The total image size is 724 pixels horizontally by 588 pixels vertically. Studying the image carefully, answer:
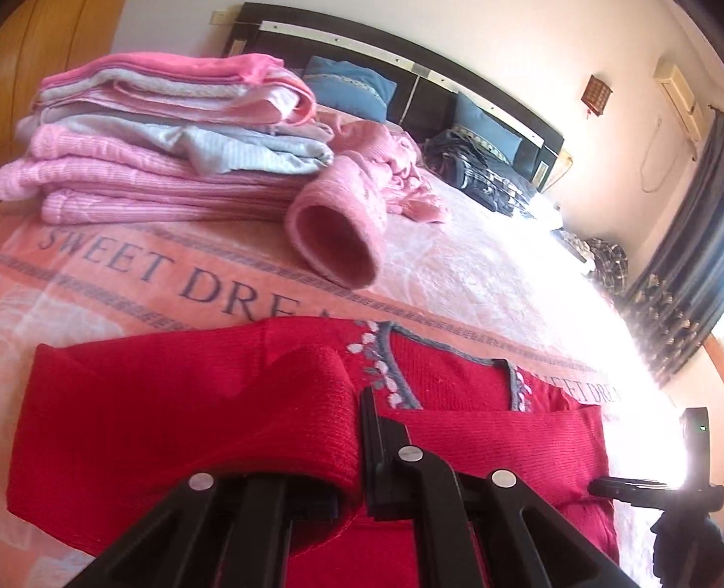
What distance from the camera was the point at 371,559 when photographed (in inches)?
4.97

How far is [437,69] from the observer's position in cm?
119.6

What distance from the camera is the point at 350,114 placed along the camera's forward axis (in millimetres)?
1018

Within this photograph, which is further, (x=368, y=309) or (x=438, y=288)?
(x=438, y=288)

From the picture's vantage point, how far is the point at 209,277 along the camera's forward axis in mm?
256

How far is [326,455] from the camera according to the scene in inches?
2.64

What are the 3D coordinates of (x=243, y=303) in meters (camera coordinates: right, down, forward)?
(-0.104, 0.007, 0.252)

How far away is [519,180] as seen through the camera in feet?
3.90

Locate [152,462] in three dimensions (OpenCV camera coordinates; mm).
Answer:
(-119, 93, 120)

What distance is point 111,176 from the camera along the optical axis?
0.22m

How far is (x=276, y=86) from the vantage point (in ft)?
0.87

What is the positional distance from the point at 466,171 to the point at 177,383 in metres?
1.15

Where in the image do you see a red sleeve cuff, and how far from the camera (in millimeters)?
(316, 417), 83 millimeters

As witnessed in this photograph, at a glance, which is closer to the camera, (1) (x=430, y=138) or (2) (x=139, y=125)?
(2) (x=139, y=125)

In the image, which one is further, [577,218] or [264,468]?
[577,218]

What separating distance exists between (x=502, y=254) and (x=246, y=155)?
606 mm

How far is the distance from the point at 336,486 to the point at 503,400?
0.27m

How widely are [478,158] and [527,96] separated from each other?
0.80m
